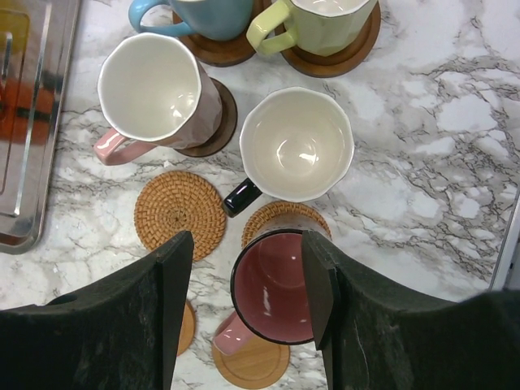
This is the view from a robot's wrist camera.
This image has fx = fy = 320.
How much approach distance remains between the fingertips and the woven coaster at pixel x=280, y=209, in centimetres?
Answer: About 13.2 centimetres.
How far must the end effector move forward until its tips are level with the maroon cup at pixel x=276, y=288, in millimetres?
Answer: About 61 millimetres.
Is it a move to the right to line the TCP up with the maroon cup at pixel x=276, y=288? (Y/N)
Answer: Y.
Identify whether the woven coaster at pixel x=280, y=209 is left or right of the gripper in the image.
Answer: Right.
